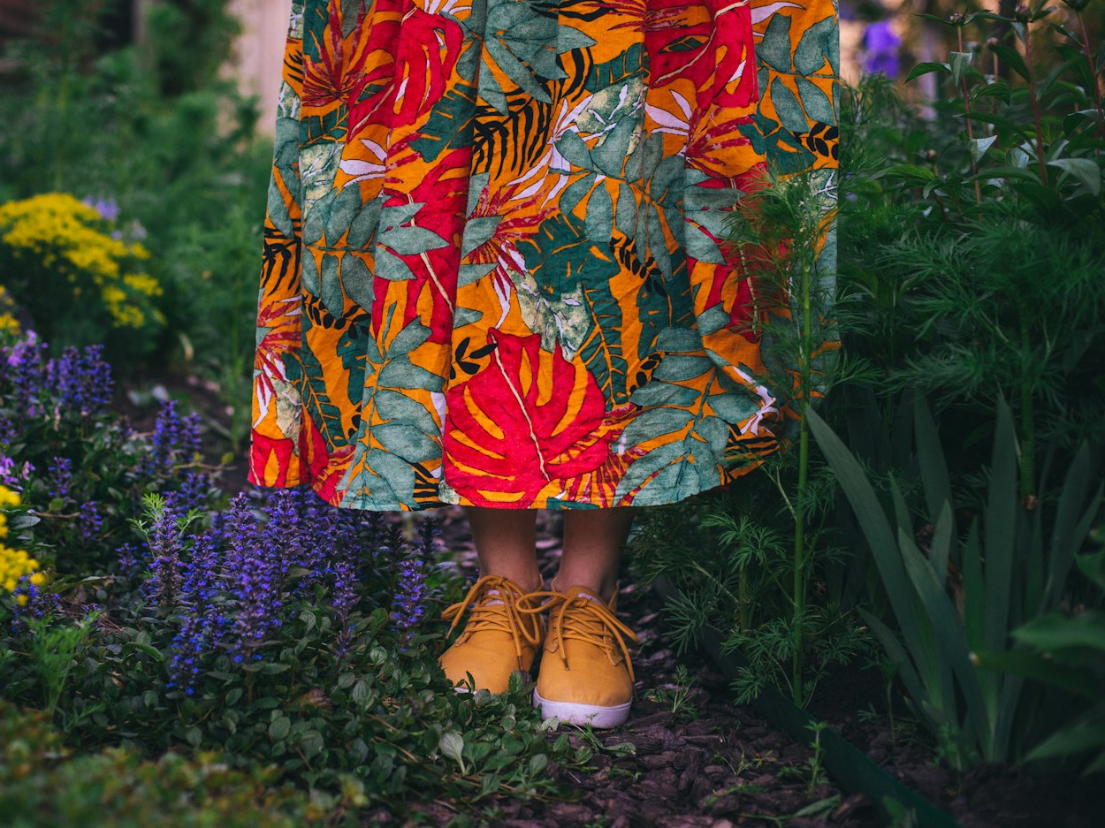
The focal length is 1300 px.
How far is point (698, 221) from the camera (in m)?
1.32
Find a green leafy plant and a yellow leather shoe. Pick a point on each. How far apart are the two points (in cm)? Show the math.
Green leafy plant: at (791, 383), depth ≈ 131.4 cm
Yellow leather shoe: at (582, 658), depth ≈ 138.0 cm
Gap in the image plane ≈ 35.8 cm
Depth gap = 138.0 - 131.4 = 6.6 cm
Distance = sqrt(gap in the image plane^2 + depth gap^2) = sqrt(35.8^2 + 6.6^2) = 36.4 cm
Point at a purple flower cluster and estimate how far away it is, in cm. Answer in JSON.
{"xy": [277, 574], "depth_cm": 138.7}
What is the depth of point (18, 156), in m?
2.97
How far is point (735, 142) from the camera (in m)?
1.31
